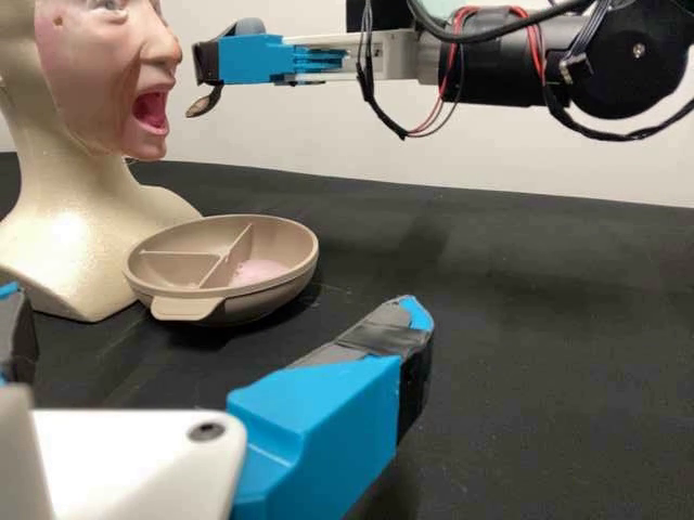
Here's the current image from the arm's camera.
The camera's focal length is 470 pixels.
Prompt: Compare the spot at column 40, row 151 with the spot at column 488, row 235: which one is closer to the camera? Format: JSON
Response: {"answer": "spot at column 40, row 151"}

Prompt: distance camera the spot at column 560, row 505
In mm, please. Format: JSON
Response: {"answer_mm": 266}

Prompt: What's the z-distance of the spot at column 26, row 47 from the camera? In mm, please. Format: JSON
Response: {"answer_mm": 374}

Prompt: What's the camera depth reading for the spot at column 679, row 181? In mm, please. Format: JSON
Response: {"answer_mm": 636}

Prompt: For this image, determine the depth of the spot at column 534, row 480. In mm, please. Format: JSON
Response: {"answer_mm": 280}

Prompt: How far off is the spot at column 560, row 505 from the spot at column 26, row 47? In mm, please. Format: JSON
Response: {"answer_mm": 491}

